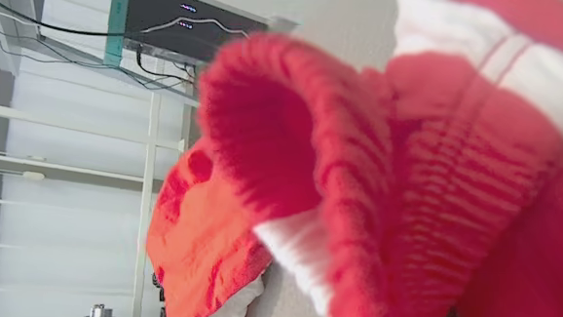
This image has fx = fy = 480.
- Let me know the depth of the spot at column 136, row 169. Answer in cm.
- The depth is 257.0 centimeters.
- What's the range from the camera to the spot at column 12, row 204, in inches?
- The spot at column 12, row 204 sits about 96.9 inches away.
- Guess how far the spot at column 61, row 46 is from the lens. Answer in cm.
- That's 162.0 centimeters.
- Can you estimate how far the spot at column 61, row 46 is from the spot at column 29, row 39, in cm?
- 7.9 centimeters
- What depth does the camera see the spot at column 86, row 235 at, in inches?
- That's 99.1 inches.
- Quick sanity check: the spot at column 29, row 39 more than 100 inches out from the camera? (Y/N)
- N.
